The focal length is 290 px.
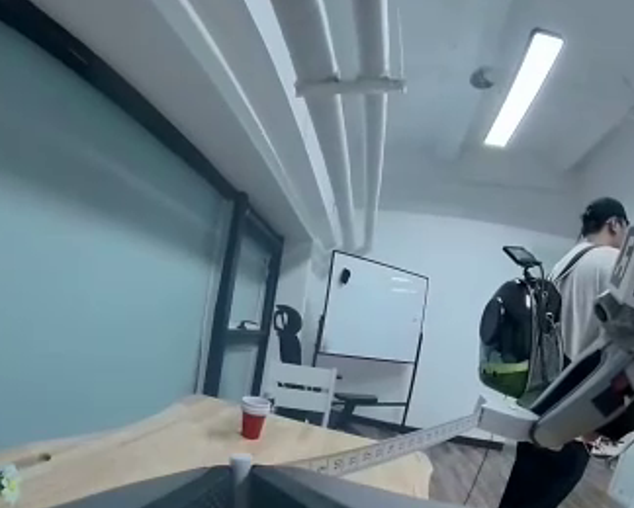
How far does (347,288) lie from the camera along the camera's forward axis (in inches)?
102.94

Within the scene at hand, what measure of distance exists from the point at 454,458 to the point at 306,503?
11.736 feet

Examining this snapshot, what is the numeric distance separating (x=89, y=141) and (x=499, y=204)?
4083 mm

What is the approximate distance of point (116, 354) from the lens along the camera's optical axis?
0.90 m

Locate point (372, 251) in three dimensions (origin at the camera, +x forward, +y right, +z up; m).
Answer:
(3.571, 0.653, 0.042)

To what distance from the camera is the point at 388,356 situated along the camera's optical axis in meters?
2.72

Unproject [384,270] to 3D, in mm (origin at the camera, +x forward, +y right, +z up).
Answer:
(2841, 635, -146)

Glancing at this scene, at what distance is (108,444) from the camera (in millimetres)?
411

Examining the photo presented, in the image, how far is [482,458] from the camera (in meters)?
2.69

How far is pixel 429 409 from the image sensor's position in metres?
3.04

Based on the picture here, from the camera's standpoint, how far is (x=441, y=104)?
2729 millimetres

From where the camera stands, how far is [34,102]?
569 mm

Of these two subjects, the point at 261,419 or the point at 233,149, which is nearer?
the point at 261,419

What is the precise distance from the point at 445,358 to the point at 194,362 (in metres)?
2.81

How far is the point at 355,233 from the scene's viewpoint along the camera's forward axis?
3.07m

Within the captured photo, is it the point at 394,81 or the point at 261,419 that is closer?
the point at 261,419

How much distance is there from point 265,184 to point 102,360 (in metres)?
1.21

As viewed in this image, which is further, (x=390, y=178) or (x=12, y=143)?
(x=390, y=178)

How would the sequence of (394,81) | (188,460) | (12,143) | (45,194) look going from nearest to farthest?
(188,460) < (12,143) < (45,194) < (394,81)

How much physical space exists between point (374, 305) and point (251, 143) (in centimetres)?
192.0

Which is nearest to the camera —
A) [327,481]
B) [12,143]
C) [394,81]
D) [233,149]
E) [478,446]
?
[327,481]

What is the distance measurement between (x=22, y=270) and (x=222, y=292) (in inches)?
44.20

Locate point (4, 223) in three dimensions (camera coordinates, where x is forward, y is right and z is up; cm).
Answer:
(50.8, -77.6, 13.1)
